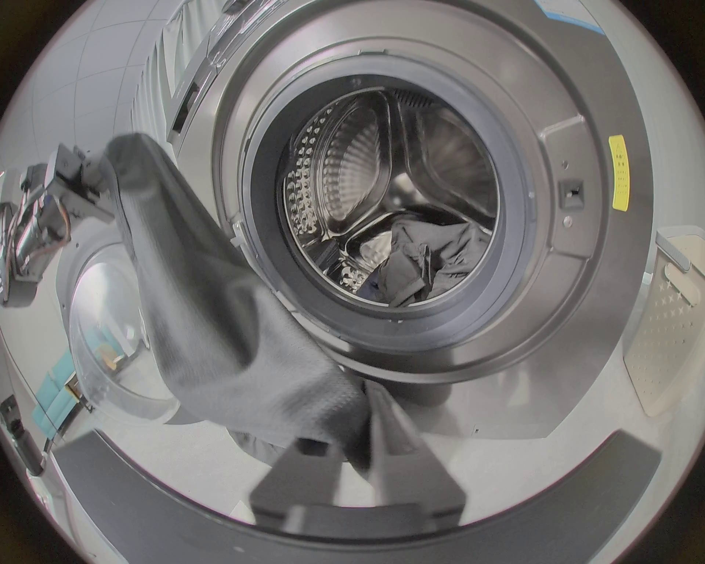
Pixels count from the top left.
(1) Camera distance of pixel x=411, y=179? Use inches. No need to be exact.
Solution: 14 inches
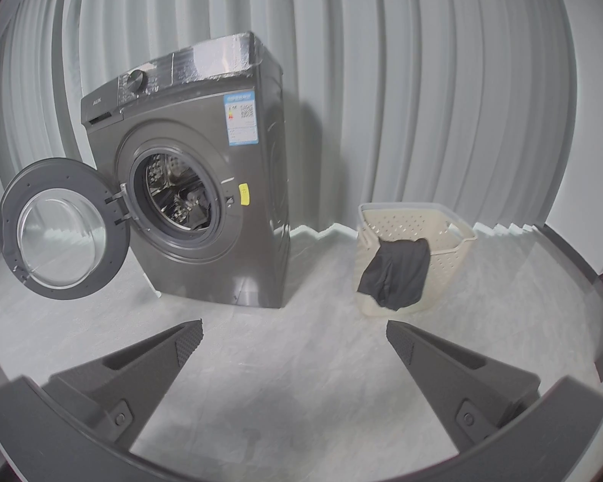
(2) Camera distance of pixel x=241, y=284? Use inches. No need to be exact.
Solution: 26 inches
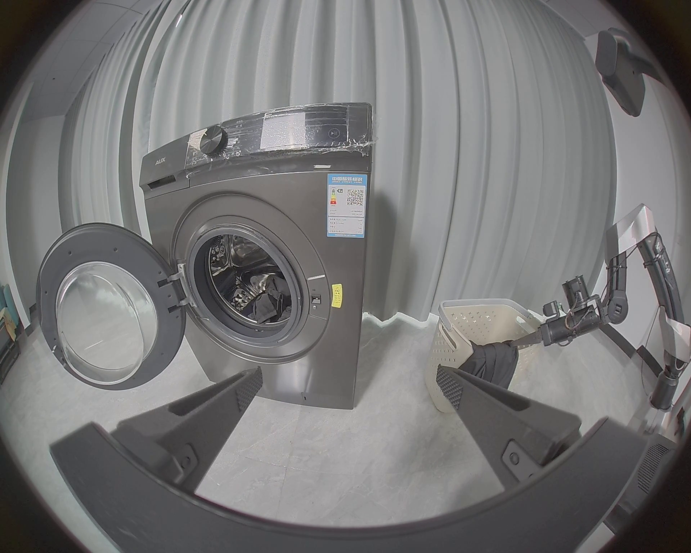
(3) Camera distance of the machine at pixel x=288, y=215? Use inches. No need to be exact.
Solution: 13 inches
